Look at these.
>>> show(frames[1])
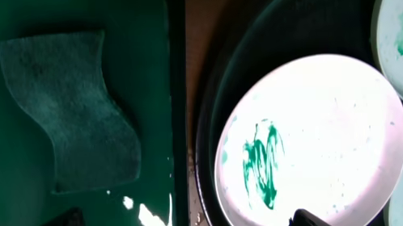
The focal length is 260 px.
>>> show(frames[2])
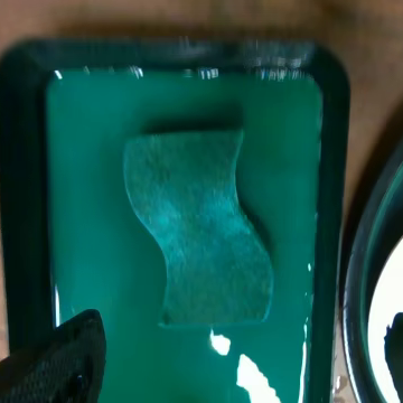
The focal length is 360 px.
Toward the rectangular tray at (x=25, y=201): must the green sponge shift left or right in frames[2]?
left
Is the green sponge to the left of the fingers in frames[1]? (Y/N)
Y
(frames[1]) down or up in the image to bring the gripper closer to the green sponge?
up
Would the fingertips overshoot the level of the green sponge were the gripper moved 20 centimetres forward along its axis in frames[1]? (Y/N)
Y
